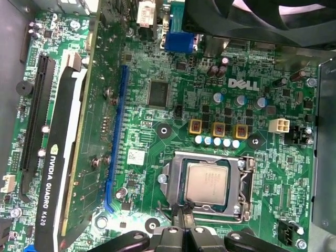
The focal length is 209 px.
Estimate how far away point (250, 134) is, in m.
0.17
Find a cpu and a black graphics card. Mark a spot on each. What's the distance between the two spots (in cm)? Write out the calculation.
Cpu: at (207, 181), depth ≈ 16.0 cm
Black graphics card: at (53, 174), depth ≈ 9.4 cm
Difference in the image plane ≈ 8.6 cm
Depth difference = 16.0 - 9.4 = 6.6 cm
Distance = √(difference in the image plane² + depth difference²) = √(8.6² + 6.6²) = 10.8 cm
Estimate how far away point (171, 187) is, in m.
0.16
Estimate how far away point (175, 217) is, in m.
0.14
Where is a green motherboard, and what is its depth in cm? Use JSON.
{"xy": [142, 121], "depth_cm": 16.8}
